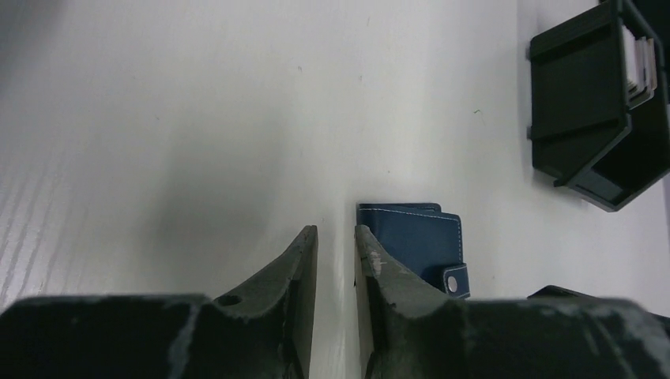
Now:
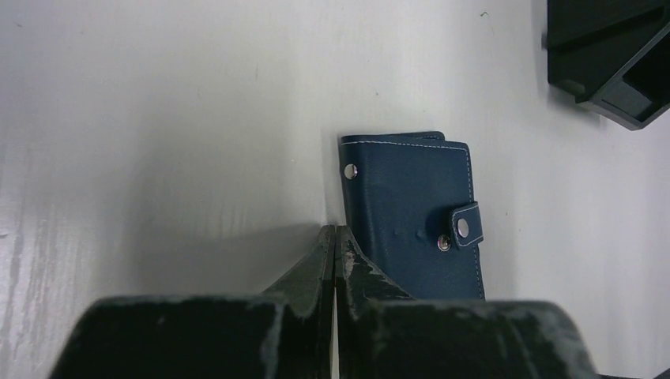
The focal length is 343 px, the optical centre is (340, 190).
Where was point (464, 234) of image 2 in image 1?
[453, 290]
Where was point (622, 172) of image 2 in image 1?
[605, 248]
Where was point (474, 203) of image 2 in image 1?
[463, 264]
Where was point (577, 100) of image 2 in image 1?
[555, 184]
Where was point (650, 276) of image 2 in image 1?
hidden
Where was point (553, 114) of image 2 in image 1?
[537, 193]
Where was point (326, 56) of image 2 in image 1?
[352, 142]
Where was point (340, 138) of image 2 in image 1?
[358, 205]
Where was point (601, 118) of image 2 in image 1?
[581, 199]
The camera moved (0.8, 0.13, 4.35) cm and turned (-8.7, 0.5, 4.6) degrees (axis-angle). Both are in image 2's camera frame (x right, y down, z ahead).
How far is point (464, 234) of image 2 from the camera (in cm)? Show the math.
In image 1: (453, 290)
Lens distortion: small
Corrected for the turn = (453, 290) rotated by (8.7, -0.5, -4.6) degrees = (452, 226)
Disparity in x = 452 - 464 = -12 px
Pixels from centre = 452 - 340 = 112 px
Depth = (focal length × move right - pixels from centre × move ahead) / disparity = (343 × 0.8 - 112 × 4.35) / (-12) = (274.4 - 487.2) / (-12) = -212.8 / (-12) = 17.7 cm
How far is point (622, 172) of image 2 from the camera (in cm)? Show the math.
In image 1: (605, 248)
Lens distortion: small
Corrected for the turn = (605, 248) rotated by (8.7, -0.5, -4.6) degrees = (599, 174)
Disparity in x = 599 - 622 = -23 px
Pixels from centre = 599 - 340 = 259 px
Depth = (focal length × move right - pixels from centre × move ahead) / disparity = (343 × 0.8 - 259 × 4.35) / (-23) = (274.4 - 1126.65) / (-23) = -852.25 / (-23) = 37.1 cm
